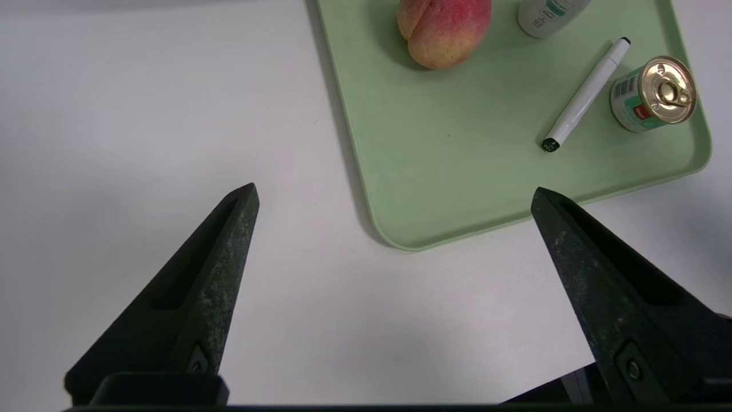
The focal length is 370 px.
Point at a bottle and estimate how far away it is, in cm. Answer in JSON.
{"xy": [545, 24], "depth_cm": 33.1}
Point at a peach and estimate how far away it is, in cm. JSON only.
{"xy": [443, 24], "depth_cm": 26.0}
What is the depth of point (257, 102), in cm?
28.2
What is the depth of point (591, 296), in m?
0.088
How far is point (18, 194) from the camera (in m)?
0.237
